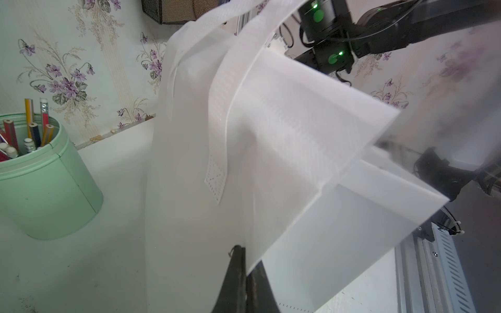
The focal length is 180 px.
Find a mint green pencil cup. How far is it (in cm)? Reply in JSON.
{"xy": [51, 194], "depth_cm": 23.9}
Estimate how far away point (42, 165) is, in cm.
21.7
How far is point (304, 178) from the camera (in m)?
0.06
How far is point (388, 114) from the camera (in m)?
0.06
